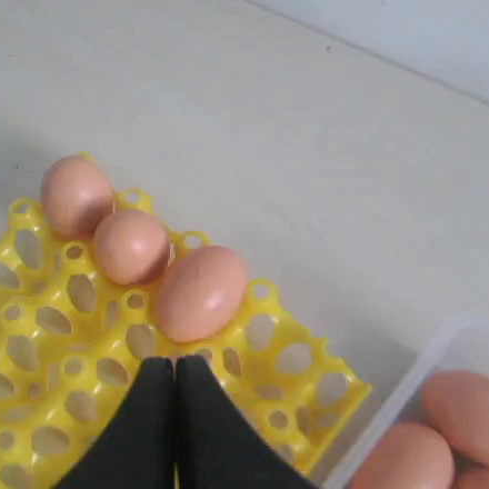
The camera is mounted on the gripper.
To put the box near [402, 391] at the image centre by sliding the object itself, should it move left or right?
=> left
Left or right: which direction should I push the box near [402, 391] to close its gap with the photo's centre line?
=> left
